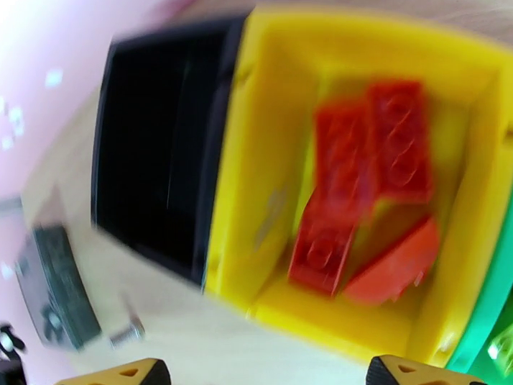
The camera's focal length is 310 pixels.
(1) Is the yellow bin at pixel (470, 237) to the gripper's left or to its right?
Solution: right
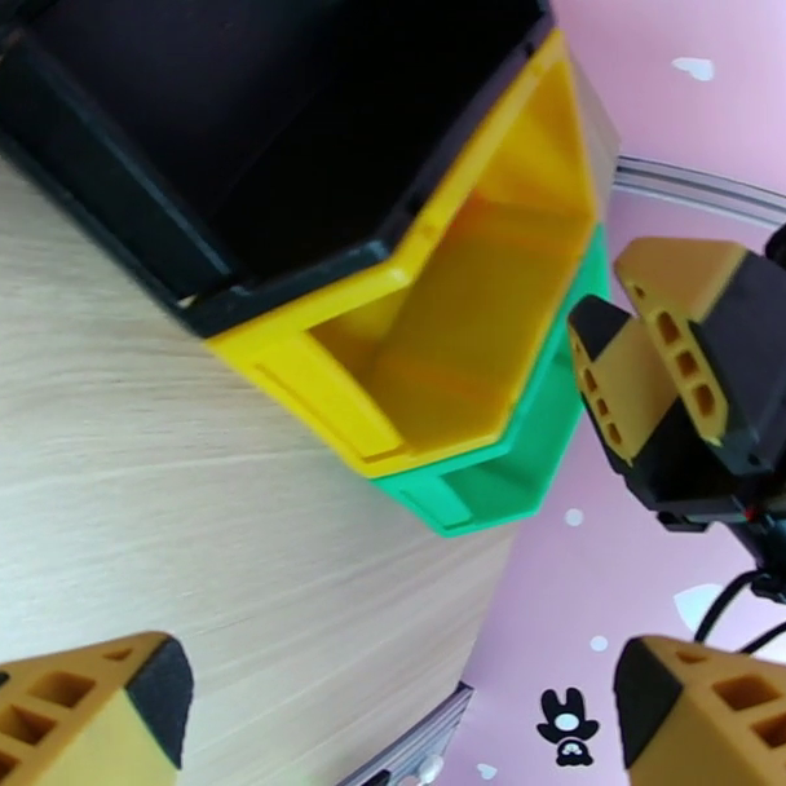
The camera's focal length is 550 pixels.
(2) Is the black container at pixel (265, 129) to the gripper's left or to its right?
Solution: left
